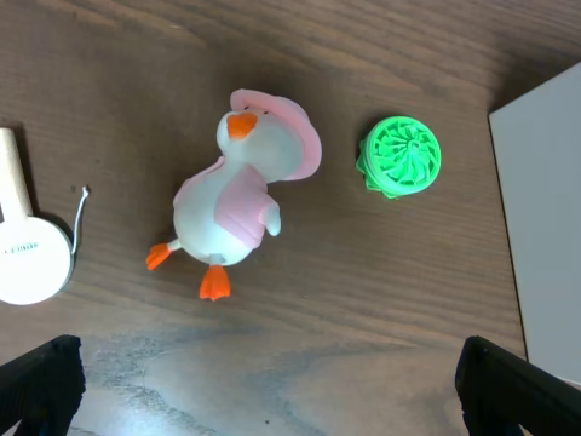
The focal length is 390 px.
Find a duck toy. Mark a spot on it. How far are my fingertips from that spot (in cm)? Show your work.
Where the fingertips would meet: at (260, 358), depth ≈ 9.5 cm
Duck toy: at (225, 213), depth ≈ 20.6 cm
Ahead = object depth − fingertip depth = 20.6 − 9.5 = 11.1 cm
Right of the fingertips ≈ -1.9 cm
Down from the fingertips ≈ -3.6 cm
Straight-line distance = √(ahead² + right² + down²) = √(11.1² + (-1.9)² + (-3.6)²) = 11.8 cm
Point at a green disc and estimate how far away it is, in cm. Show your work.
Location: (400, 159)
Edge pixels: (380, 121), (416, 192)
Span in pixels = √((416 − 380)² + (192 − 121)²) = 80 px
True span ≈ 5.1 cm
Distance = focal length × true span / span in pixels = 390 × 5.1 / 80 = 24.9 cm
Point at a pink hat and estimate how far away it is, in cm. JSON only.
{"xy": [246, 97], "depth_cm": 22.5}
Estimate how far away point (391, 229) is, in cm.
27.2
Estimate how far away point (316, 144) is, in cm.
23.2
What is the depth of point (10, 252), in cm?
22.4
